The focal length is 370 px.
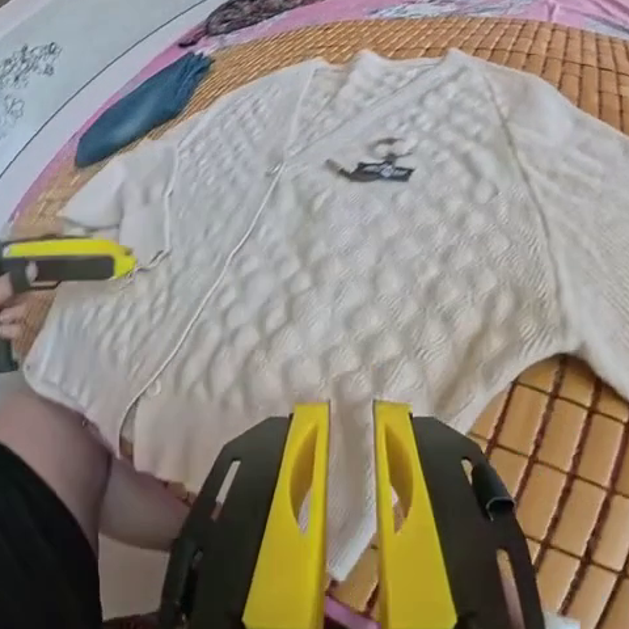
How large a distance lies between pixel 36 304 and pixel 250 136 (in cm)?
38.2

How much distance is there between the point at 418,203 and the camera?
0.922 feet

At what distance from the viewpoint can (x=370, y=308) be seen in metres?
0.24

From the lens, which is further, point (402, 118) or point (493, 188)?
point (402, 118)

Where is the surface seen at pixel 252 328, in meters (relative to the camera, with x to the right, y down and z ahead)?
(-0.044, 0.009, 0.263)

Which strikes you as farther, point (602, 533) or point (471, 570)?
point (602, 533)

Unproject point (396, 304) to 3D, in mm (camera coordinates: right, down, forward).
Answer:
(52, -7, 235)

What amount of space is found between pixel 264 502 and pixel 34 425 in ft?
1.35

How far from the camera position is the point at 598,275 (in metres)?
0.20

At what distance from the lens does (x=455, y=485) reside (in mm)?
75

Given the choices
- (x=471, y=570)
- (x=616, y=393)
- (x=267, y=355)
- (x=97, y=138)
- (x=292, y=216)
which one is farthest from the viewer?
(x=97, y=138)

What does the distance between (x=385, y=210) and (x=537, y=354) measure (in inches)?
6.36

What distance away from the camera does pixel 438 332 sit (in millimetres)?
213

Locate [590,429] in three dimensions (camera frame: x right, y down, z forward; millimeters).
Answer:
(153, 56, 160)

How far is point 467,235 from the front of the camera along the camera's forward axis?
0.25 metres

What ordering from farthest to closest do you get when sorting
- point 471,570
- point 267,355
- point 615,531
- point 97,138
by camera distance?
point 97,138 → point 267,355 → point 615,531 → point 471,570

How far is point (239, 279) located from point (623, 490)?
29.8 centimetres

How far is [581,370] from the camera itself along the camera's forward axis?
0.588 ft

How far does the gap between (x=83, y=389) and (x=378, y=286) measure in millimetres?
290

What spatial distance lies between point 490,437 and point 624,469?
0.08 meters

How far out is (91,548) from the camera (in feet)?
1.00

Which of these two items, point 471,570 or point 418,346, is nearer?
point 471,570

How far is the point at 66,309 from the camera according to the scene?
0.39 metres
